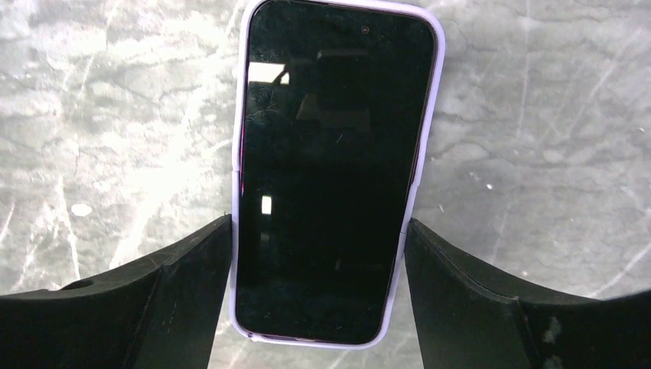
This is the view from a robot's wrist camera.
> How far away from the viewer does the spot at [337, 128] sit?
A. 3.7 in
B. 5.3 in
B
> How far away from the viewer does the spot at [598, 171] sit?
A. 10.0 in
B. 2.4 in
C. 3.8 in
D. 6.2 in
D
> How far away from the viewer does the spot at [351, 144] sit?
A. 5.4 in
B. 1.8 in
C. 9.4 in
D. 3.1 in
A
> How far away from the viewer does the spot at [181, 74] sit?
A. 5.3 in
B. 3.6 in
A
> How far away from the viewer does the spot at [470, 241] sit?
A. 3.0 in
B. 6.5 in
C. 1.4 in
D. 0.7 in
B
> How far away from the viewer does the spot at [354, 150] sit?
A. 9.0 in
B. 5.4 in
B
